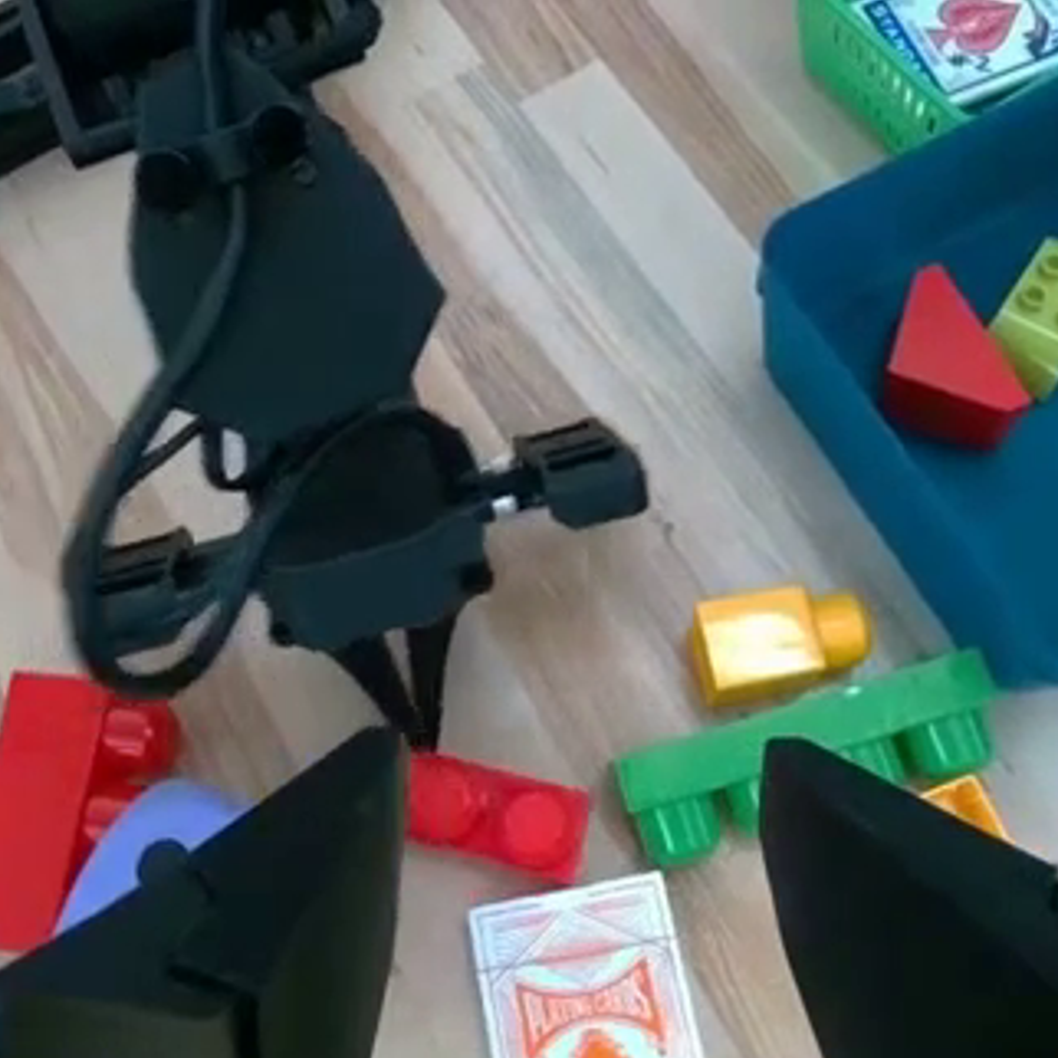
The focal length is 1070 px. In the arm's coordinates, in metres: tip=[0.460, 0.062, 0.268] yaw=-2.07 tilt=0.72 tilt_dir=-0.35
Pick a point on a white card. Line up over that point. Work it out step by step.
White card: pixel (579, 1013)
Spot straight below the gripper: (617, 916)
Gap right in the image: about -0.013 m
Gap up in the image: about -0.030 m
Image right, in the arm's axes = (cos(yaw), sin(yaw)) = (cos(-2.07), sin(-2.07)) = (-0.479, -0.878)
Image up, in the arm's axes = (-sin(yaw), cos(yaw)) = (0.878, -0.479)
Move = gap right * image right + gap up * image up = -0.013 * (-0.479, -0.878) + (-0.030) * (0.878, -0.479) = (-0.020, 0.026) m
Goal = tip + move = (0.460, 0.062) + (-0.020, 0.026) = (0.440, 0.088) m
Length of the move = sqrt((-0.020)^2 + 0.026^2) = 0.033 m
Lined up to begin with (within 0.02 m)? 0.033 >= 0.02, so no
